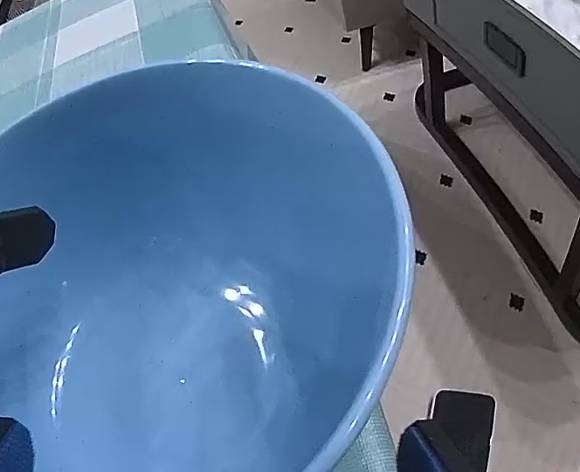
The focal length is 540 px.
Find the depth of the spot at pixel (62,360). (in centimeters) 19 cm
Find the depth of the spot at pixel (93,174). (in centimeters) 19 cm
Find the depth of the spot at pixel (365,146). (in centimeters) 13 cm
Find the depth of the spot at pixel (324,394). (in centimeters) 15 cm
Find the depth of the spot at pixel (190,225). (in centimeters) 20 cm
